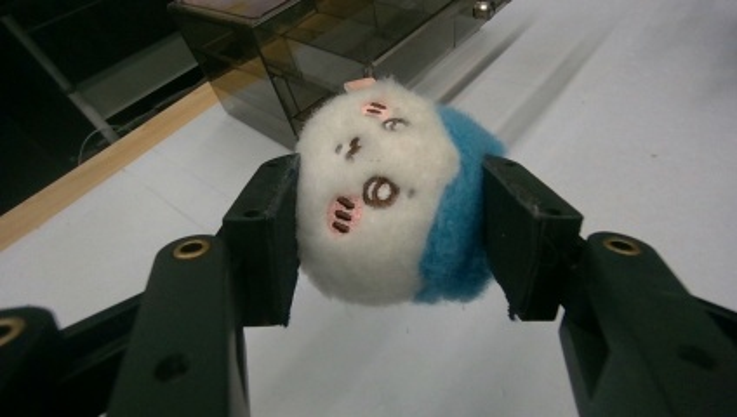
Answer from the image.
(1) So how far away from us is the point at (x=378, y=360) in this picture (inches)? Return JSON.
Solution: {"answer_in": 7.1}
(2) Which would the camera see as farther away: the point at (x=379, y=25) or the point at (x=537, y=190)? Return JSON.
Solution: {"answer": "point at (x=379, y=25)"}
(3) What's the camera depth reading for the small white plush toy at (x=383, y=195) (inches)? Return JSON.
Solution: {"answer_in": 3.8}
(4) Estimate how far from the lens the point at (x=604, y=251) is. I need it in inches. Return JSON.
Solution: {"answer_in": 2.9}
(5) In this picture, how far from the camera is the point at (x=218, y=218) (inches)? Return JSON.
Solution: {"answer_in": 10.7}
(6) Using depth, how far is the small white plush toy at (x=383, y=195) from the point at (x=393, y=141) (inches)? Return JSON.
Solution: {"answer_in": 0.6}
